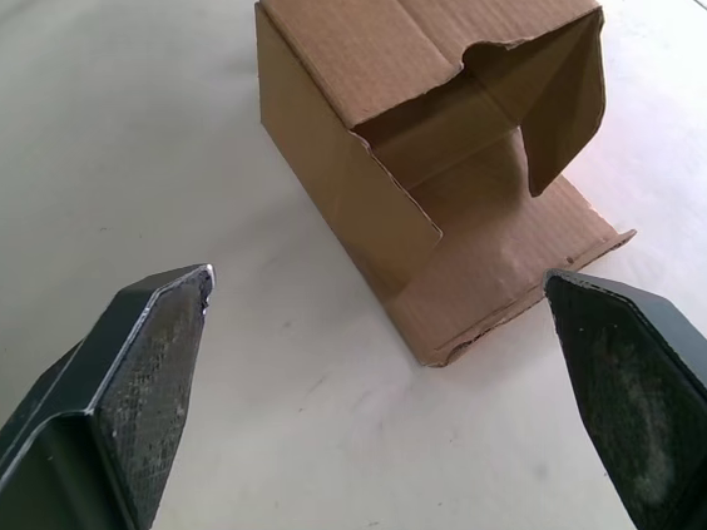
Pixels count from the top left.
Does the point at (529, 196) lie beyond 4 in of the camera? yep
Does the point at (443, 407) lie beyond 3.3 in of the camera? yep
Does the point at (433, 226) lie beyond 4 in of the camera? yep
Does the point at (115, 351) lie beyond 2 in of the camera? yep
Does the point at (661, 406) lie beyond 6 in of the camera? nope
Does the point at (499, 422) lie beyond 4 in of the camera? yep
